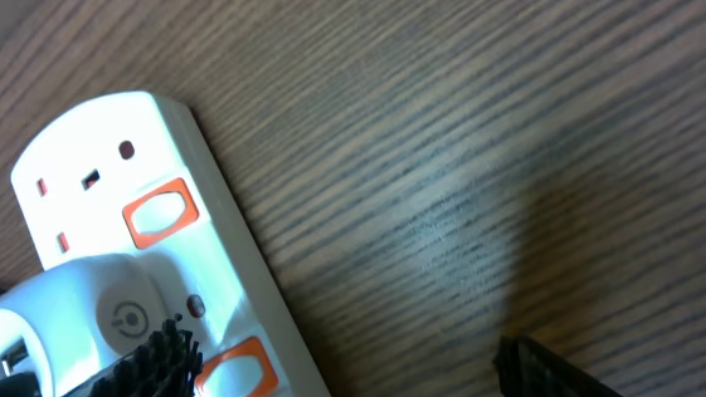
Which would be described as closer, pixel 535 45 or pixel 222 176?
pixel 535 45

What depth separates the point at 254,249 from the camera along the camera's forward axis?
13.5cm

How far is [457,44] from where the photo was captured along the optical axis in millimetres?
120

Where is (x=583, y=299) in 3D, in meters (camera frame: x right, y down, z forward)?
(0.060, 0.027, 0.106)

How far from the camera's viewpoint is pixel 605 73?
10.7 cm

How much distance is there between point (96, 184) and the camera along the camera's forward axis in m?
0.132

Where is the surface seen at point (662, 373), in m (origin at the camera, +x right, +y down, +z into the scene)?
(0.077, 0.043, 0.099)

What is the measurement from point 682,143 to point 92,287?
0.147 m

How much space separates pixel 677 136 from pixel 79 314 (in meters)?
0.148

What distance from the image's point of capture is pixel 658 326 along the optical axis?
100 millimetres

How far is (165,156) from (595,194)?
12.5 cm

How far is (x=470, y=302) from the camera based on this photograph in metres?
0.115

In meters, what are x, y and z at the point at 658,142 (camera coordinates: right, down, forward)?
(0.077, -0.014, 0.102)

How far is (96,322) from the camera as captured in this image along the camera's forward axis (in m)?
0.090

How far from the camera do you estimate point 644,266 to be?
10.1 cm

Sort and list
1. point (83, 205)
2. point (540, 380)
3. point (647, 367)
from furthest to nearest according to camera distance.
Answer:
point (83, 205)
point (647, 367)
point (540, 380)

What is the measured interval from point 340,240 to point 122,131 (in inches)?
3.09

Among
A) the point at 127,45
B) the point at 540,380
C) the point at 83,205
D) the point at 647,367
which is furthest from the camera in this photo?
the point at 127,45

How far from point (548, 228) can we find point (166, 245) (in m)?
0.109

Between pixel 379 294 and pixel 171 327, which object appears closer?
pixel 171 327

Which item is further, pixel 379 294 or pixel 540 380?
pixel 379 294

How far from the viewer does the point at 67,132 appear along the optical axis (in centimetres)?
13.7

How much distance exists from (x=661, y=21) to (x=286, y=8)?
0.110 meters
